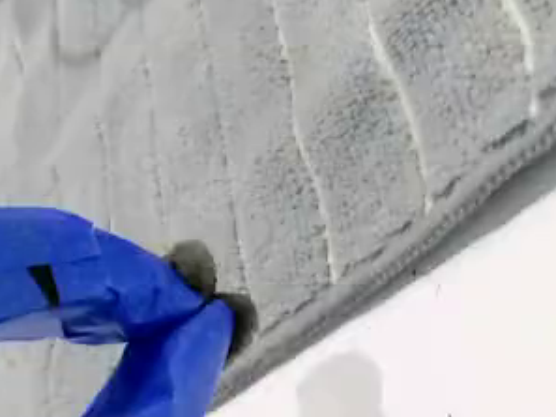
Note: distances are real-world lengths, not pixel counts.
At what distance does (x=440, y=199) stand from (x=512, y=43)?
27 millimetres

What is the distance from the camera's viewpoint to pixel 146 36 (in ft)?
0.843

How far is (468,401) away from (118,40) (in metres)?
0.184

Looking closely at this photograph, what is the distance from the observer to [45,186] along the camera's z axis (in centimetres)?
28.6

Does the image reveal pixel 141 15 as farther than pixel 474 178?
Yes

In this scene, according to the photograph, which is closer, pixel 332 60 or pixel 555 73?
pixel 555 73

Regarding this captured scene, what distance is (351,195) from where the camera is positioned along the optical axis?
0.522ft

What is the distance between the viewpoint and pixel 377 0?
0.170 m

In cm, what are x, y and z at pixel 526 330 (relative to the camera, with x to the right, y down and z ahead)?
(3.8, 1.8, 12.7)

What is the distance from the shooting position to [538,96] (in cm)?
12.8

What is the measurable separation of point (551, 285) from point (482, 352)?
0.015 metres

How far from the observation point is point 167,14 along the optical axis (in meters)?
0.250

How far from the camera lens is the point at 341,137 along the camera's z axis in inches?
6.55

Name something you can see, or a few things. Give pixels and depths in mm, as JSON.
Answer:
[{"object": "towel", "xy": [244, 0], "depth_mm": 215}]

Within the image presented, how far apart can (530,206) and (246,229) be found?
6.9cm

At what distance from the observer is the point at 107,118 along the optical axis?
26.2cm

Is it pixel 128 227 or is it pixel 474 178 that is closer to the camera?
pixel 474 178

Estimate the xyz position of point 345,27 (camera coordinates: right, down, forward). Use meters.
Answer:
(0.014, -0.038, 0.176)
